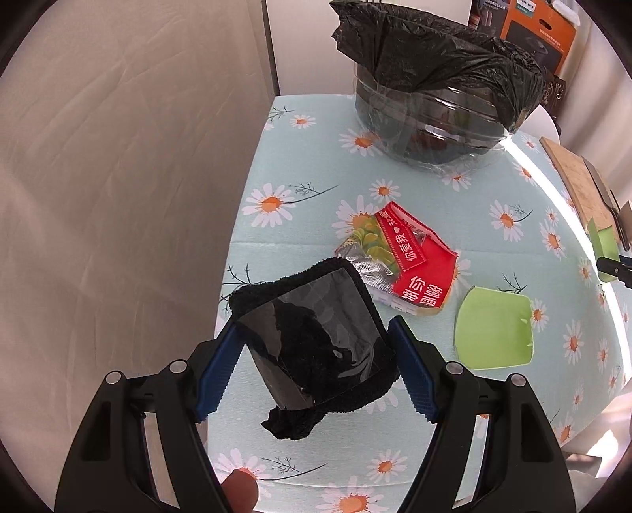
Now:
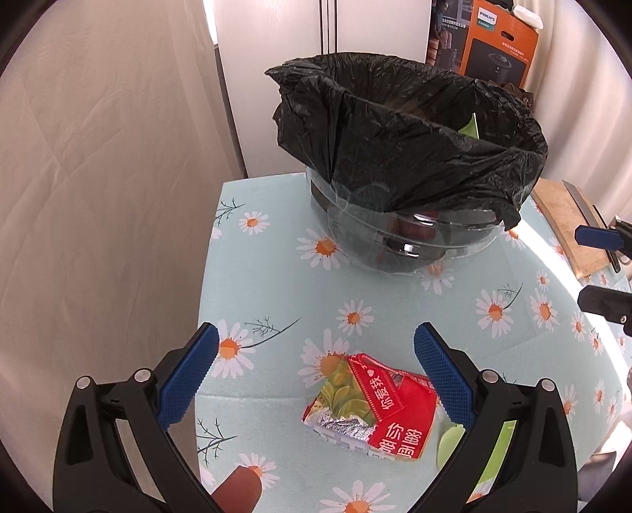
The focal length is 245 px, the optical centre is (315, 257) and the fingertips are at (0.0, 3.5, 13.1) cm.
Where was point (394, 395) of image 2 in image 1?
[417, 250]
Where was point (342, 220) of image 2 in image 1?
[381, 105]
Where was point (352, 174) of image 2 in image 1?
[390, 65]
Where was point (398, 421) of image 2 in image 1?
[420, 275]
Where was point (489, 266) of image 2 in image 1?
[503, 188]
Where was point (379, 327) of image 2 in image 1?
[404, 201]
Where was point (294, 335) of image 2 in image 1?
[331, 196]
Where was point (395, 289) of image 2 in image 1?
[420, 178]
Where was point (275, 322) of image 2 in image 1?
[315, 186]
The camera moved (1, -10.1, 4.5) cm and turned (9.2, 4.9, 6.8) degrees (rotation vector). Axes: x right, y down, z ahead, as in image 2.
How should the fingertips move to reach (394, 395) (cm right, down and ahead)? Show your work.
In image 1: (417, 250)
Lens distortion: too large to triangulate
Depth by eye ≈ 17.9 cm
Right of the camera ≈ 6.8 cm
Down from the camera ≈ 12.0 cm
From the fingertips = (right, down, depth) - fingertips = (6.8, 12.0, 17.9) - (0.0, 3.5, 13.1) = (6.8, 8.5, 4.8) cm
Is that point where the fingertips would close? no
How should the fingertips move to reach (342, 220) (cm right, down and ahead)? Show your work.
In image 1: (381, 105)
Lens distortion: too large to triangulate
Depth by eye ≈ 20.2 cm
Right of the camera = (x - centre x) * depth / focal length = (342 - 315) * 20.2 / 245 = 2.2 cm
Down from the camera = (y - centre y) * depth / focal length = (220 - 257) * 20.2 / 245 = -3.1 cm
From the fingertips = (right, down, depth) - fingertips = (2.2, -3.1, 20.2) - (0.0, 3.5, 13.1) = (2.2, -6.6, 7.1) cm
Is that point where the fingertips would close? no
